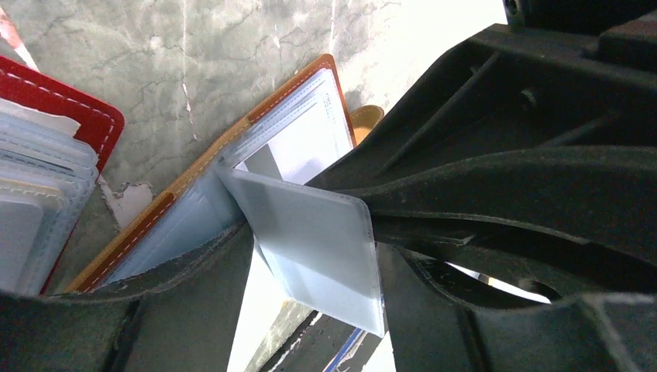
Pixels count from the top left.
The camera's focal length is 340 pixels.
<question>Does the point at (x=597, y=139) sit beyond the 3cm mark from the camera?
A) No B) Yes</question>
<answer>B) Yes</answer>
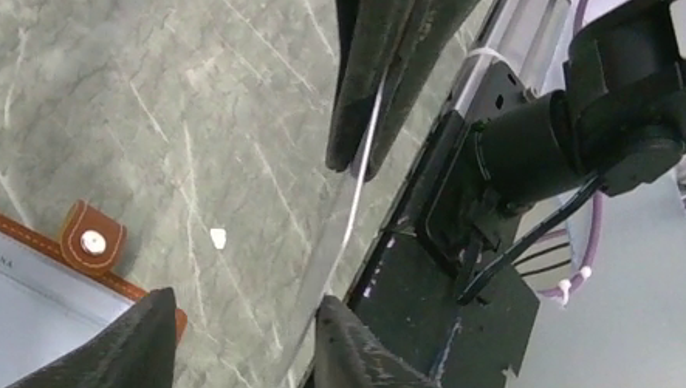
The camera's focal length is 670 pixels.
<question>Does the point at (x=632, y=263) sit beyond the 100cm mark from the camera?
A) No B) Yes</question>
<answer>A) No</answer>
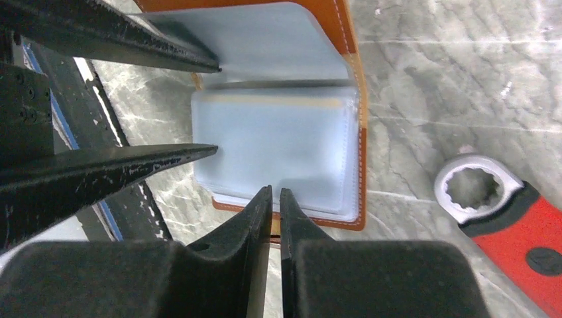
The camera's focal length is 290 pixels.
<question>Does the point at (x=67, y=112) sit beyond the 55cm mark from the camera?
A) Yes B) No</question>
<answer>B) No</answer>
